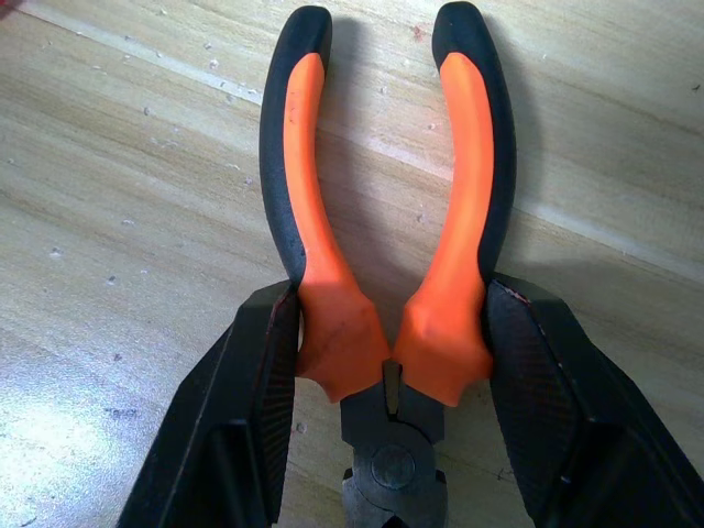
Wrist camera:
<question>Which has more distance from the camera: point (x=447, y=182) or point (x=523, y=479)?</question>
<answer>Point (x=447, y=182)</answer>
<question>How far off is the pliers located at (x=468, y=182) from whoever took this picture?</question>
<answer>93 mm</answer>
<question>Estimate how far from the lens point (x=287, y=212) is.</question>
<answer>93 mm</answer>
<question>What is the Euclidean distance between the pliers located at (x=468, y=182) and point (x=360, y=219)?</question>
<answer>29 mm</answer>
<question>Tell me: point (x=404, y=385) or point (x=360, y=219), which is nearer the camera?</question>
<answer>Point (x=404, y=385)</answer>
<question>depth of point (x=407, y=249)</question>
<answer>108 mm</answer>
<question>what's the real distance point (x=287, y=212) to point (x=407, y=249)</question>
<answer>32 mm</answer>
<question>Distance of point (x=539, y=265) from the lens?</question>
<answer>106 mm</answer>
